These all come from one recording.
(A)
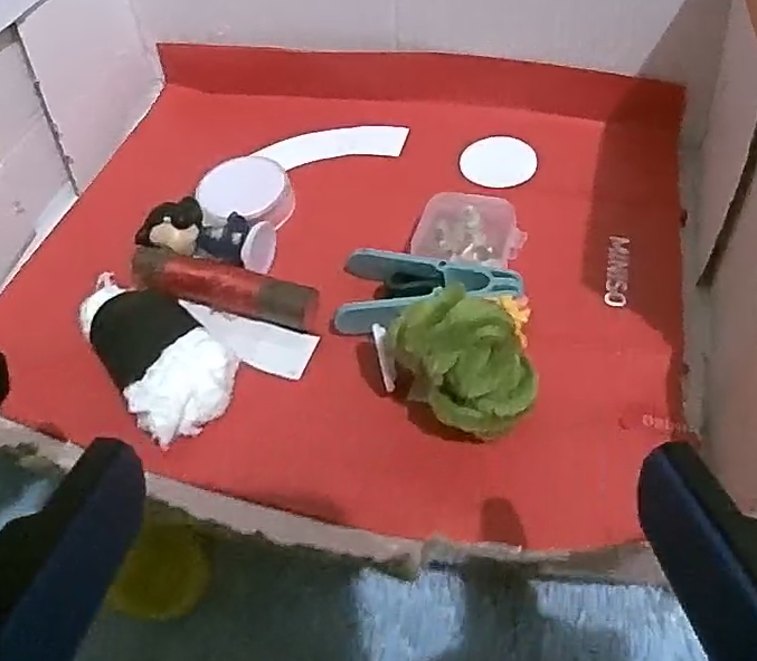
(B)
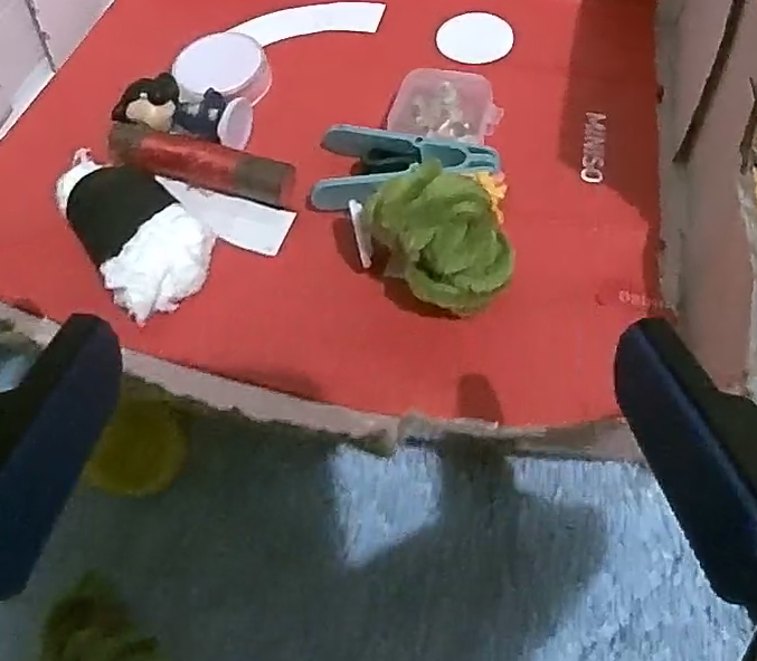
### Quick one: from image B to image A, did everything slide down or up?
down

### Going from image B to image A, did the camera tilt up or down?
up

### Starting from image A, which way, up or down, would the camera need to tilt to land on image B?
down

